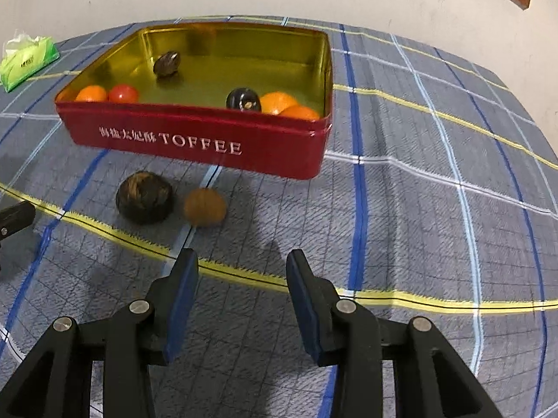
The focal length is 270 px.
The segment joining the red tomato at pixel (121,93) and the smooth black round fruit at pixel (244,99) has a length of 0.130 metres.
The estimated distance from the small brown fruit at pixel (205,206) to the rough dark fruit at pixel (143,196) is 0.039 metres.
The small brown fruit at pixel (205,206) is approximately 0.025 metres in width.
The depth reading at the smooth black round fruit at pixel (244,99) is 0.170 metres.
